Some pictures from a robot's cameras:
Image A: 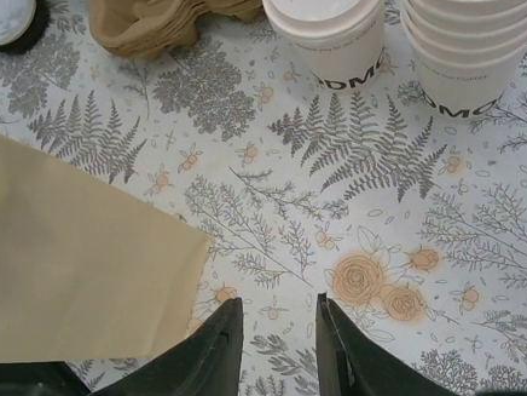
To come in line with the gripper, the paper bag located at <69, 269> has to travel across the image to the right.
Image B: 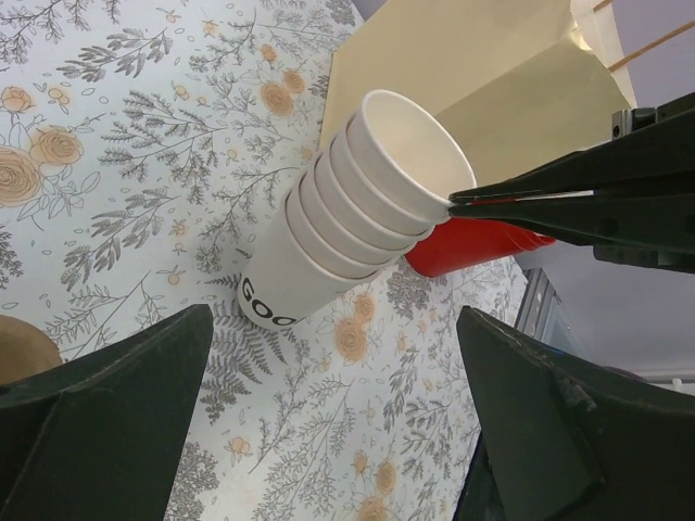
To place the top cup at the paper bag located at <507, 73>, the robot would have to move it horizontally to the right in the image.
